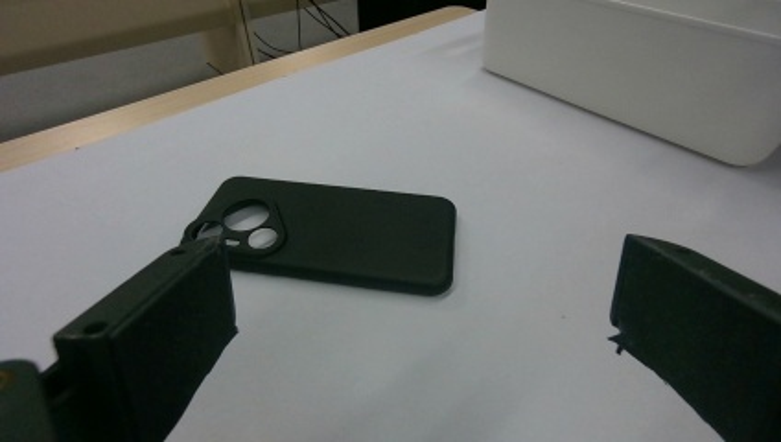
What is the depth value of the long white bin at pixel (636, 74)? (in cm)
~32.7 cm
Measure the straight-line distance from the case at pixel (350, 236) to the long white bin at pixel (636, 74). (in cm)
~27.5 cm
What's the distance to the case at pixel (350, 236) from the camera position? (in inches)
~9.6 in
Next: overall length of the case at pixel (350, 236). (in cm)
~16.4 cm
